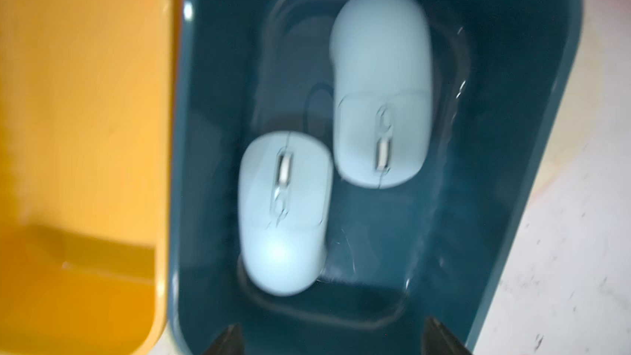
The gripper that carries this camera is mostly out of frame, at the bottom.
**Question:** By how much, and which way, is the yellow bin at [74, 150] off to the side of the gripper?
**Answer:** 18.8 cm to the left.

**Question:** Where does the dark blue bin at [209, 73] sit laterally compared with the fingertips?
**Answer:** 5.9 cm to the left.

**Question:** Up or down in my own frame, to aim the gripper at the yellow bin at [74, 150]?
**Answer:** Up.

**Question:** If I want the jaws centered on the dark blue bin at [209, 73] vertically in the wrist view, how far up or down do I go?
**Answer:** 8.3 cm up.

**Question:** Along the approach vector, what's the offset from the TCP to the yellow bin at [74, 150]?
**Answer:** About 11.2 cm.

